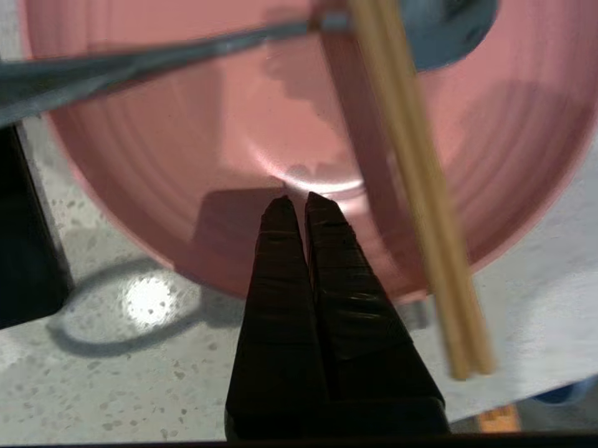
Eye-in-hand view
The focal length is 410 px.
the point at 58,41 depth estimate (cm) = 13.7
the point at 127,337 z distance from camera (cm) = 16.6
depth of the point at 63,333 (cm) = 16.0
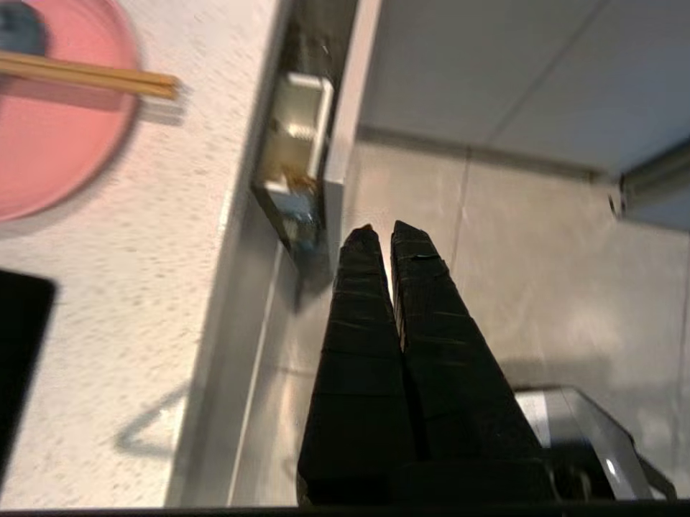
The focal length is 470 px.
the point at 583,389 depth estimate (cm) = 110.3
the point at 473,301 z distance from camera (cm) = 111.0
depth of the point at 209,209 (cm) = 33.0
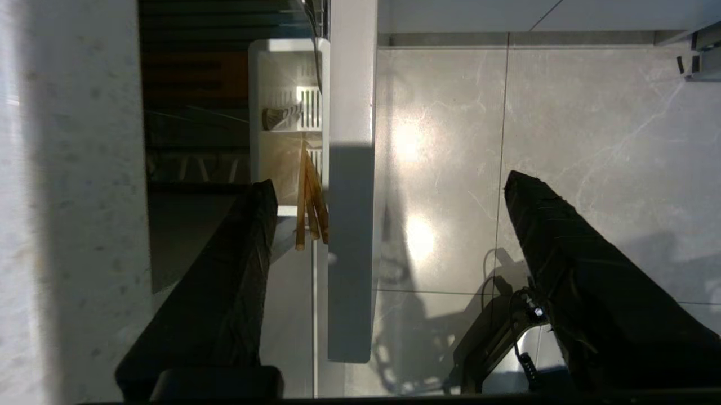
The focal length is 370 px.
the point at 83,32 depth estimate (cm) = 10.3
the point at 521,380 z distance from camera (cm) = 69.4
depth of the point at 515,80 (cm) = 79.1
